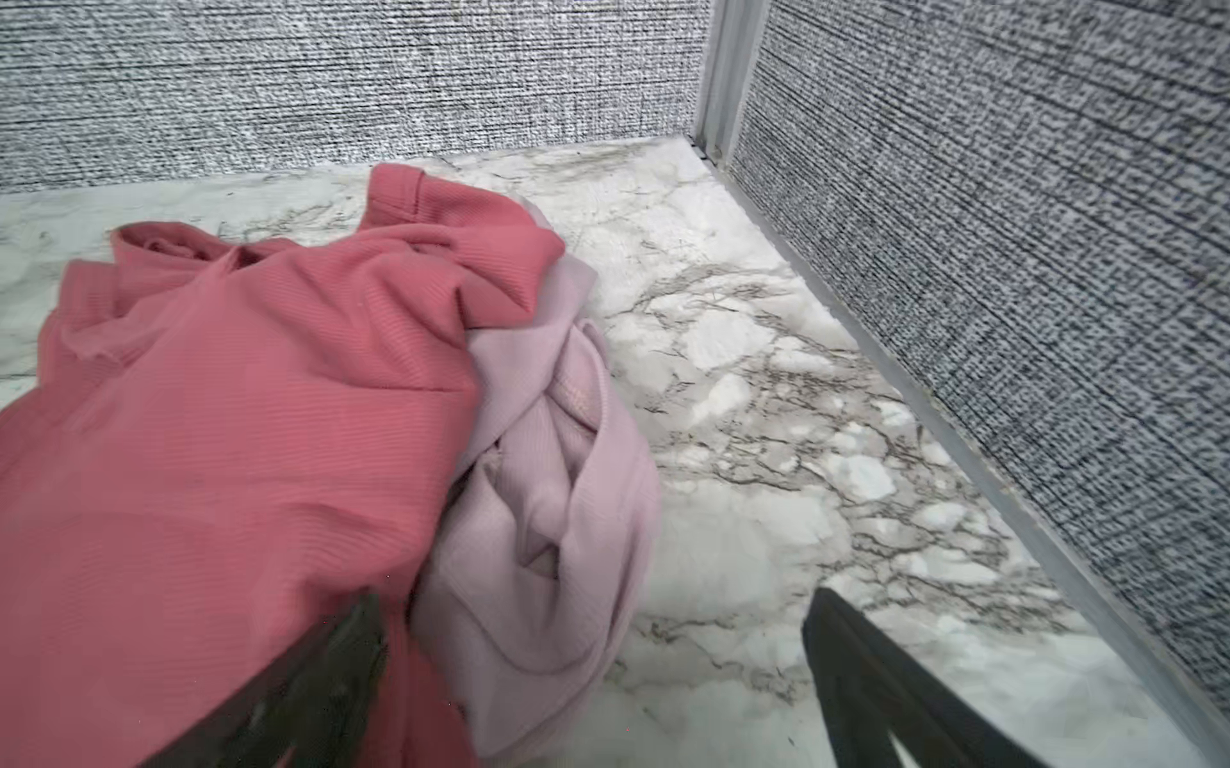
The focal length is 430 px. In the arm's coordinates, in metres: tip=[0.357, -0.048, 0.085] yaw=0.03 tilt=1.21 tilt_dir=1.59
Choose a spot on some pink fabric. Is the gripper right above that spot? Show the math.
Pink fabric: at (523, 603)
Going straight down, the gripper lands at: (591, 657)
Error right in the picture ≈ -0.021 m
Error up in the picture ≈ 0.013 m
Picture right, in the arm's axes = (cos(yaw), sin(yaw)) = (cos(0.03), sin(0.03)) = (1.000, 0.030)
Picture up, in the arm's axes = (-sin(yaw), cos(yaw)) = (-0.030, 1.000)
Move = error right * picture right + error up * picture up = -0.021 * (1.000, 0.030) + 0.013 * (-0.030, 1.000) = (-0.021, 0.012) m
Goal = tip + move = (0.357, -0.048) + (-0.021, 0.012) = (0.336, -0.036) m
Distance to move = sqrt((-0.021)^2 + 0.012^2) = 0.024 m
Lined up (within 0.02 m)? 0.024 >= 0.02, so no
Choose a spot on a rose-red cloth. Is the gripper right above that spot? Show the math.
Rose-red cloth: at (232, 443)
Going straight down, the gripper lands at: (591, 657)
Error right in the picture ≈ -0.092 m
Error up in the picture ≈ 0.036 m
Picture right, in the arm's axes = (cos(yaw), sin(yaw)) = (cos(0.03), sin(0.03)) = (1.000, 0.030)
Picture up, in the arm's axes = (-sin(yaw), cos(yaw)) = (-0.030, 1.000)
Move = error right * picture right + error up * picture up = -0.092 * (1.000, 0.030) + 0.036 * (-0.030, 1.000) = (-0.093, 0.033) m
Goal = tip + move = (0.357, -0.048) + (-0.093, 0.033) = (0.264, -0.015) m
Distance to move = sqrt((-0.093)^2 + 0.033^2) = 0.099 m
Lined up (within 0.02 m)? 0.099 >= 0.02, so no
